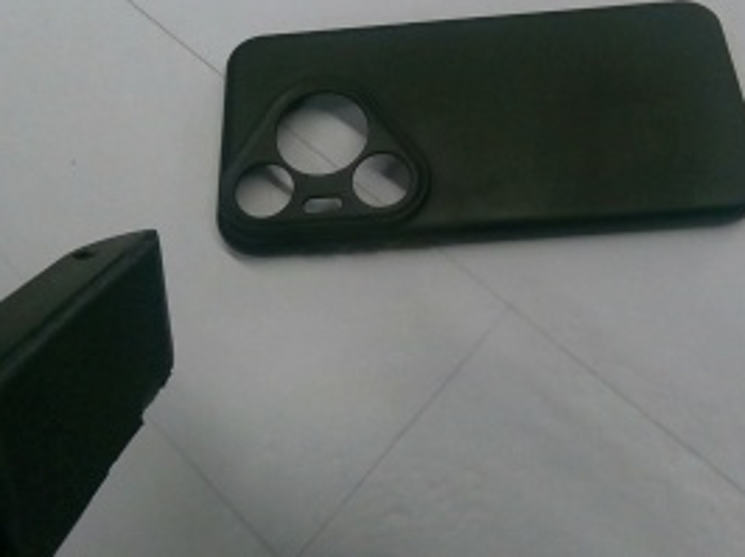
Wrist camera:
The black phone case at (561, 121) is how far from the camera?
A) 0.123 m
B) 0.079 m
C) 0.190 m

C) 0.190 m

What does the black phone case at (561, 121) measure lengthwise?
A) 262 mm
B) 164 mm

B) 164 mm

